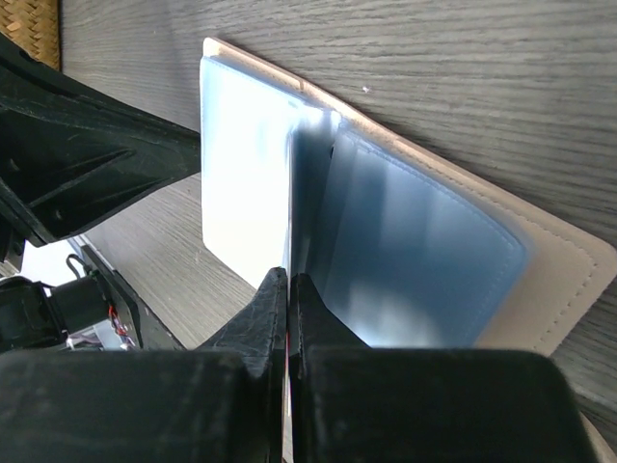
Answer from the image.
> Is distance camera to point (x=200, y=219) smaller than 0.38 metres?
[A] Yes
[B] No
A
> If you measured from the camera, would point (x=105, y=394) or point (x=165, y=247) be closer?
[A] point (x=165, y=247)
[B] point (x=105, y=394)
B
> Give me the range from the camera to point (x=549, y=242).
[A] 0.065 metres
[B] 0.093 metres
B
